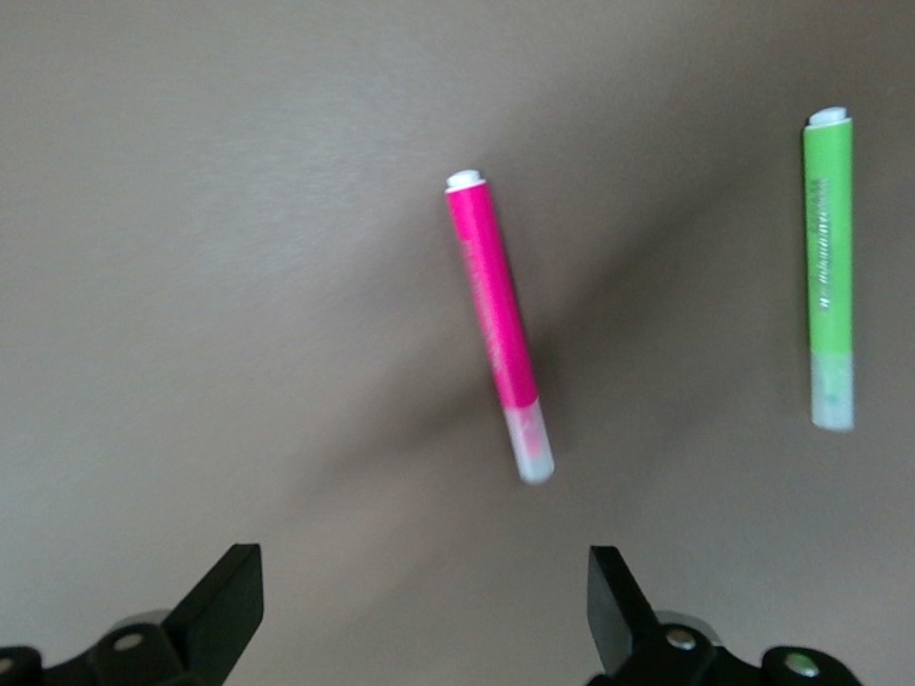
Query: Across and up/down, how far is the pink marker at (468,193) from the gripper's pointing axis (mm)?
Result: Right 13 mm / up 117 mm
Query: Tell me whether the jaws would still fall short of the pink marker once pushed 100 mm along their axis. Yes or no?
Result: No
